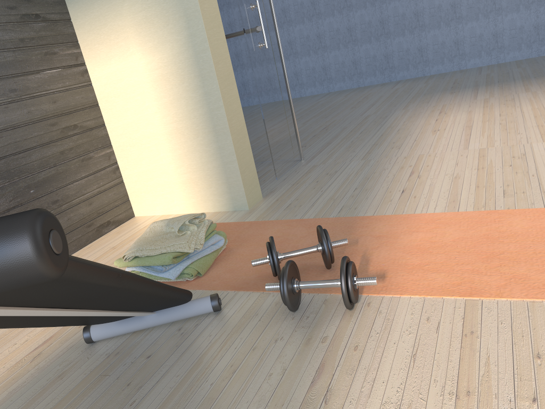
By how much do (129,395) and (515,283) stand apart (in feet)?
4.05

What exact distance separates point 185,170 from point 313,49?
17.6 feet

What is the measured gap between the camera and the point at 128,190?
312 cm

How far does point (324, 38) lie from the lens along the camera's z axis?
24.4ft

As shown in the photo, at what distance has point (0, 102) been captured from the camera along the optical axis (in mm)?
2370

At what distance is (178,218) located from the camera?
2242mm

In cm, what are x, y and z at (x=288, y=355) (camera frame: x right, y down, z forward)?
(5, 45, 140)

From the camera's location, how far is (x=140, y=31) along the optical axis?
2.64 meters

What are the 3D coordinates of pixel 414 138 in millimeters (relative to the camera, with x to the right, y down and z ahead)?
(1076, -497, 3566)

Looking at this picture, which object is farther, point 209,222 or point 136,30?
point 136,30

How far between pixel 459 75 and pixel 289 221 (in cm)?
485

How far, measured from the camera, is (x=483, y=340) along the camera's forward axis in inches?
50.6

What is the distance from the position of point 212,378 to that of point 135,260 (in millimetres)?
845

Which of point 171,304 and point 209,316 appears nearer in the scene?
point 171,304

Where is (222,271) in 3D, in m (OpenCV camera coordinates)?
(-0.22, 0.29, 2.06)

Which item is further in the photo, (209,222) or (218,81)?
(218,81)

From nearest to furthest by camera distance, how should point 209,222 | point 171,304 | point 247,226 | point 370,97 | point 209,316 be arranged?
point 171,304, point 209,316, point 209,222, point 247,226, point 370,97

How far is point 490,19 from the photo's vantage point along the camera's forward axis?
6464 millimetres

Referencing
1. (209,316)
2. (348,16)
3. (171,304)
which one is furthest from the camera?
(348,16)

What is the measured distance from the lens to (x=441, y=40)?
6.79 m

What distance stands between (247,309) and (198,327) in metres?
0.19

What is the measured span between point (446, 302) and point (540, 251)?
1.46 ft

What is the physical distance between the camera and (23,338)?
1.86 m
